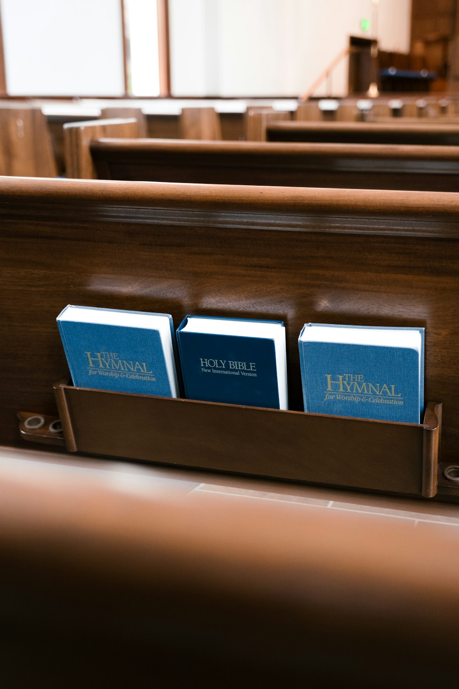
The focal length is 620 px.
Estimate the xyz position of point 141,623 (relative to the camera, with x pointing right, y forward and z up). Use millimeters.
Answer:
(-76, 538, -242)

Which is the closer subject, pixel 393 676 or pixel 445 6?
pixel 393 676

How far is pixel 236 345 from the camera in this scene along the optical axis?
25.5 inches

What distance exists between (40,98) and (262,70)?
299 centimetres

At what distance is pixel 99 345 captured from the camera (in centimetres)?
70

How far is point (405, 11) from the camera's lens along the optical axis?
37.7ft

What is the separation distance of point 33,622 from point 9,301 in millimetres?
389

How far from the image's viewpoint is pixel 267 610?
0.51m

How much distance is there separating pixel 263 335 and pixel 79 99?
4253 mm

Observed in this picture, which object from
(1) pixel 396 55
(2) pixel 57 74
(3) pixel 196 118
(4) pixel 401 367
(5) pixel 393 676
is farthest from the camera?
(1) pixel 396 55

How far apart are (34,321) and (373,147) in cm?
67

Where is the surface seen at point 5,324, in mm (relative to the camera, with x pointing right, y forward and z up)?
(-288, 799, 26)

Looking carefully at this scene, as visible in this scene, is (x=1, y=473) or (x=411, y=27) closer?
(x=1, y=473)

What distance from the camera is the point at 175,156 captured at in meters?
1.20

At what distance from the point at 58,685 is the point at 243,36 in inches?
263

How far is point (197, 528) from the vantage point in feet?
1.85

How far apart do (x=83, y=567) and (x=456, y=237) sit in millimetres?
462

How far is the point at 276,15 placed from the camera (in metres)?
6.77

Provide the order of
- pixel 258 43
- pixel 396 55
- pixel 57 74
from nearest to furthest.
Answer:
pixel 57 74
pixel 258 43
pixel 396 55

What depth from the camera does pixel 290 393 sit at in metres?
0.72

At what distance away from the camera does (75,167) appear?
1.17 metres

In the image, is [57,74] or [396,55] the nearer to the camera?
[57,74]

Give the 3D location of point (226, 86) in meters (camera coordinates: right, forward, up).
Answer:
(-0.03, 6.27, 2.61)
